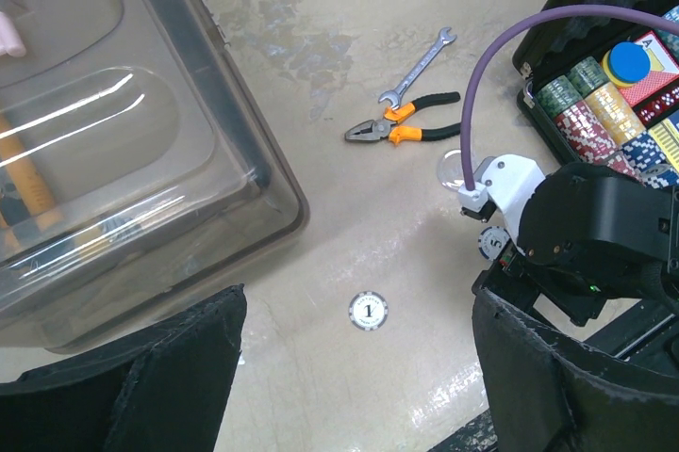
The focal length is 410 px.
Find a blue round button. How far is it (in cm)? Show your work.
Position in the image: (629, 60)
Endpoints: (614, 47), (644, 77)
Span in the image = sqrt((644 - 614)**2 + (77 - 47)**2) = 42 px
True span ~ 4.9 cm
Distance from the camera = focal length * true span / span in the image = 410 * 4.9 / 42 = 47.8 cm
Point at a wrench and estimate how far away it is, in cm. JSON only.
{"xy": [393, 94], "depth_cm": 46.7}
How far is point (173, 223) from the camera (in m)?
0.23
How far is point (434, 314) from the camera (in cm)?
43.1
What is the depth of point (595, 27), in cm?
46.0
